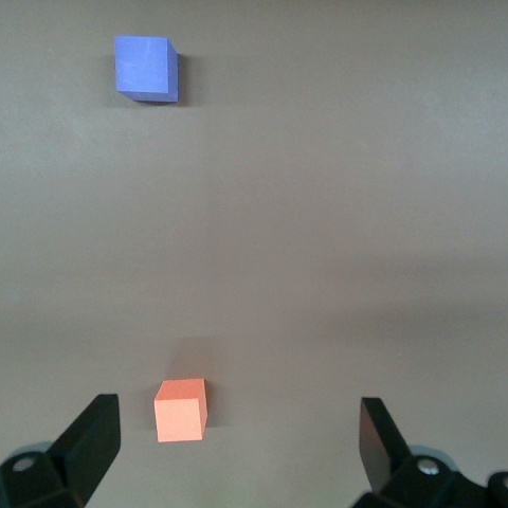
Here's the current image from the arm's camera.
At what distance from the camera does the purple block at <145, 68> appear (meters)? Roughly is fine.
~0.47 meters
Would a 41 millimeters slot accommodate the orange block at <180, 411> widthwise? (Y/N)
N
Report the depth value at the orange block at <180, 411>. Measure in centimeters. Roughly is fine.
~55 centimeters
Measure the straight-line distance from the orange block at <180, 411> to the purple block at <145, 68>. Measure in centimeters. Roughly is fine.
~43 centimeters
